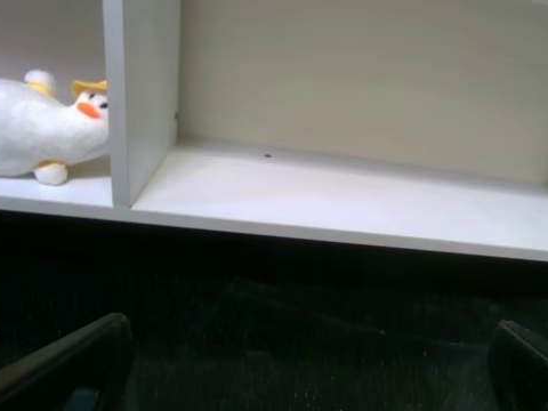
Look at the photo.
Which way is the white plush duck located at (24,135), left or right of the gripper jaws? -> left
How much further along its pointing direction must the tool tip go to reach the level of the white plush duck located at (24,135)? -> 19.3cm
